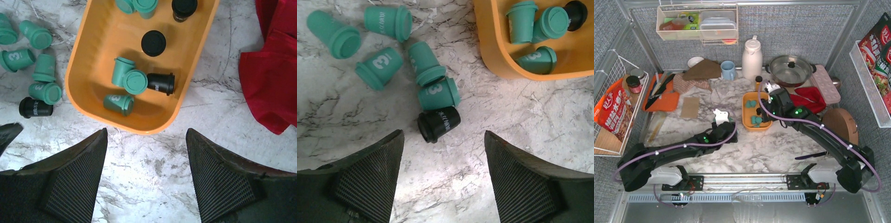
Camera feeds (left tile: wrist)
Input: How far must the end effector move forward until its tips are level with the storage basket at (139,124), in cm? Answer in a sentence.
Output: In the gripper's forward direction, the gap from the tips to the storage basket at (139,124) measures 8 cm.
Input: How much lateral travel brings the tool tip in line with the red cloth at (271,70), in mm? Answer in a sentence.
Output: Relative to the jaws, the side-to-side position of the red cloth at (271,70) is 195 mm to the right.
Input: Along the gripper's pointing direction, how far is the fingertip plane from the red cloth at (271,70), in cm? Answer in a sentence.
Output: The along-axis distance from the fingertips to the red cloth at (271,70) works out to 15 cm.
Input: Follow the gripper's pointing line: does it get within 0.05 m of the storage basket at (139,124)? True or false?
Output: false
